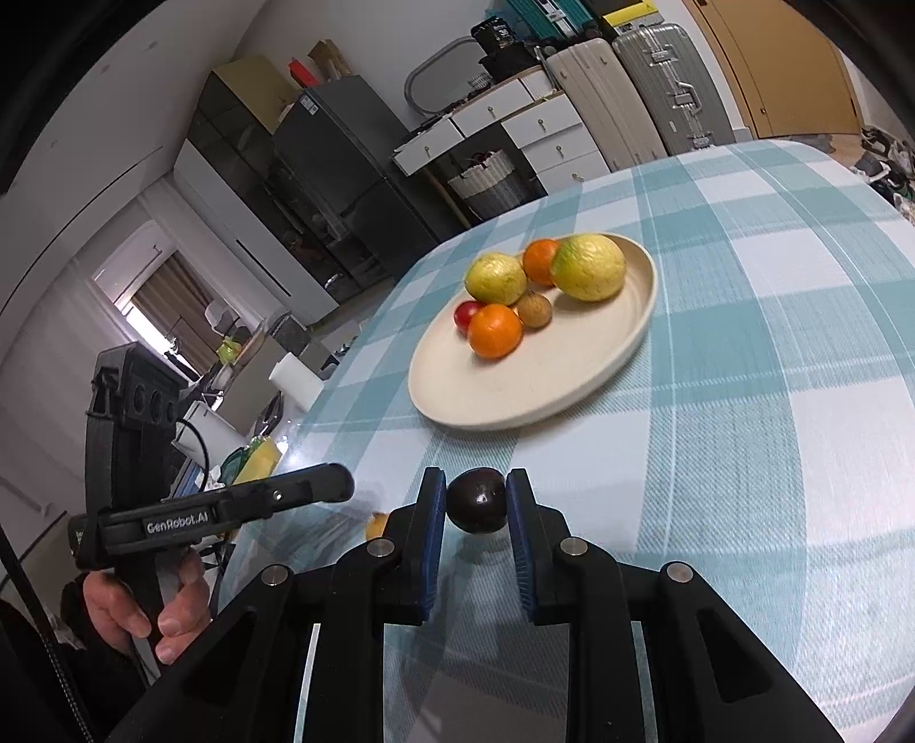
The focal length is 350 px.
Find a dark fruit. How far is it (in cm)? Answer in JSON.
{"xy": [474, 499], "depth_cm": 11.8}
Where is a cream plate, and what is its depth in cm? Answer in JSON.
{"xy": [560, 362], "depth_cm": 22.1}
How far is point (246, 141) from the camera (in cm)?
164.5
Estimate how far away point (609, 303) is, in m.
0.227
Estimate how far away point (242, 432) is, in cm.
103.5
